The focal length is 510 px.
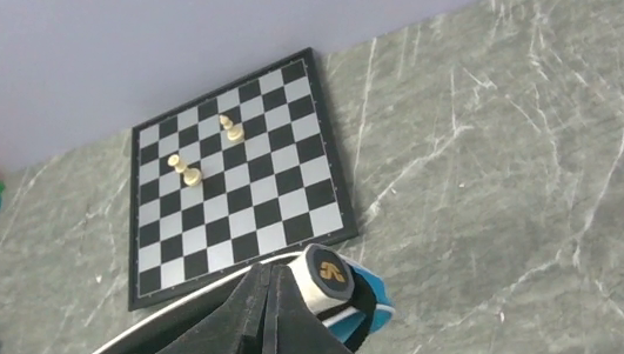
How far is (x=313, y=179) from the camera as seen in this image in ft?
2.088

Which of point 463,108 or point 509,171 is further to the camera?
point 463,108

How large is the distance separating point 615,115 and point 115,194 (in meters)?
0.680

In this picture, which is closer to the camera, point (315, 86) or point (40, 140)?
point (315, 86)

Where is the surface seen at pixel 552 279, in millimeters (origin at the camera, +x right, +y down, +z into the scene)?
(233, 100, 497)

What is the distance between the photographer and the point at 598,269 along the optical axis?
0.486 meters

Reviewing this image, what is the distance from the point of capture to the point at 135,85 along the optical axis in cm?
79.1

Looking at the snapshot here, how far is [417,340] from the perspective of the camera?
514mm

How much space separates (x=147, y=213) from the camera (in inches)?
28.06

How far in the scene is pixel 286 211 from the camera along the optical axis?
628 mm

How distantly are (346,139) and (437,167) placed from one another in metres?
0.130

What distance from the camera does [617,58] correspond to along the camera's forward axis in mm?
592

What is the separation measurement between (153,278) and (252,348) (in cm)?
61.1

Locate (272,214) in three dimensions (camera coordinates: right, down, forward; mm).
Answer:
(-50, 47, 633)

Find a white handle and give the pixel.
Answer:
(329, 272)

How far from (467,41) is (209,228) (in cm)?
41.3

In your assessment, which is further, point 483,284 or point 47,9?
point 47,9

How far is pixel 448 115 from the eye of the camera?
636mm
